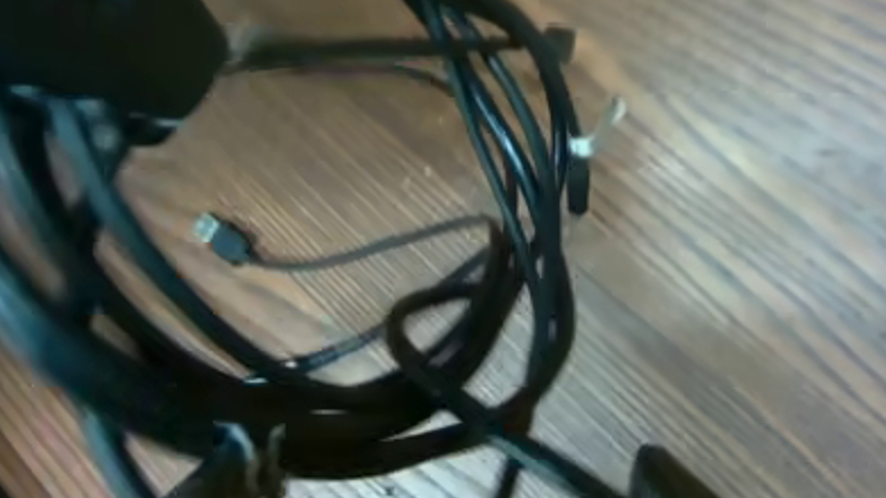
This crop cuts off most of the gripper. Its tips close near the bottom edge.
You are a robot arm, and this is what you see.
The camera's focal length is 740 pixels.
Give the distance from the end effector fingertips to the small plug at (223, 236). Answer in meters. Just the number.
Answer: 0.277
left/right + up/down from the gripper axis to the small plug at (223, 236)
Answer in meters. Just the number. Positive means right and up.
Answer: [-0.114, -0.084]
